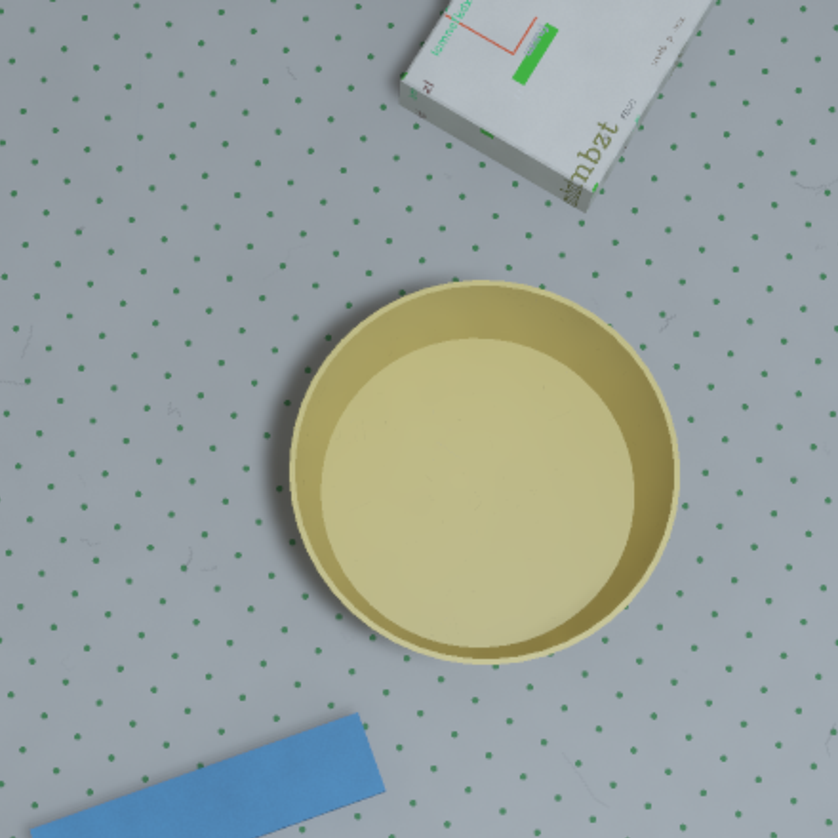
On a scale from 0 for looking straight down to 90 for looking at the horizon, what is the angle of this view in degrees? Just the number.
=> 11
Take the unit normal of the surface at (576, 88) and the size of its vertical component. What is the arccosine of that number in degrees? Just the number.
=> 0
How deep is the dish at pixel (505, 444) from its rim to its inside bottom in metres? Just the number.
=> 0.039
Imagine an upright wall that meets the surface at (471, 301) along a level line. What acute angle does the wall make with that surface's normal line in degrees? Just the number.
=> 81
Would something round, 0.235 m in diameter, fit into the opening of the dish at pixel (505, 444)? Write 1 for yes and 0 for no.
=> 0
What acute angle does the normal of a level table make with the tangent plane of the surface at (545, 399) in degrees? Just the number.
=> 90
